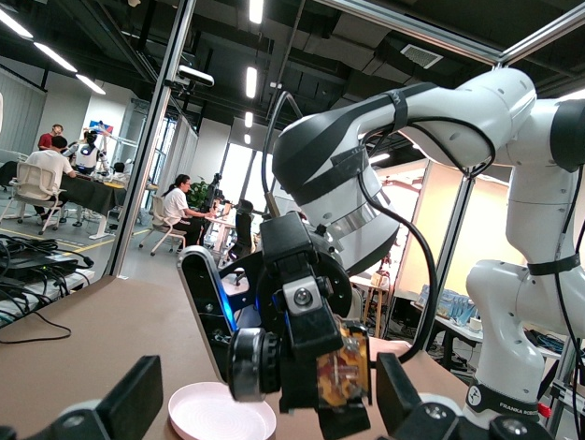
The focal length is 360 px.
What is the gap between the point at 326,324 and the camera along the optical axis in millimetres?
218

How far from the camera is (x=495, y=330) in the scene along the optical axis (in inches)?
27.70

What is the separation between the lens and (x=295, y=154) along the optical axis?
0.39 meters

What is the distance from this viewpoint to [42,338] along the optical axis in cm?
73.7

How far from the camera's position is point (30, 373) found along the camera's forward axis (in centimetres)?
61.5

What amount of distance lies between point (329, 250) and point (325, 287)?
96mm

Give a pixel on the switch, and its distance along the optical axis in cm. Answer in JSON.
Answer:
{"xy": [338, 370], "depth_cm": 22.0}

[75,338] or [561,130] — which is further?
[75,338]

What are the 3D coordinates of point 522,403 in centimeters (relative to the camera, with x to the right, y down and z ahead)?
(43.2, 34.4, 66.9)

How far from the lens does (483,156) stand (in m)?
0.48

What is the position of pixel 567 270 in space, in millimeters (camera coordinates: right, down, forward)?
(456, 83, 592)

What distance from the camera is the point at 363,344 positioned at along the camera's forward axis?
0.741 feet

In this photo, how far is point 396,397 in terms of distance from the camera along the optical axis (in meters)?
0.12

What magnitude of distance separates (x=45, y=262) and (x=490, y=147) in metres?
1.20

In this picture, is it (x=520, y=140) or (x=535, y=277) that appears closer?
(x=520, y=140)

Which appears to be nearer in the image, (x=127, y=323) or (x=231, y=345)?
(x=231, y=345)

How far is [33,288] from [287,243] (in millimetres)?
992

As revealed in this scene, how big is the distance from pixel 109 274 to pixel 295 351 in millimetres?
1239
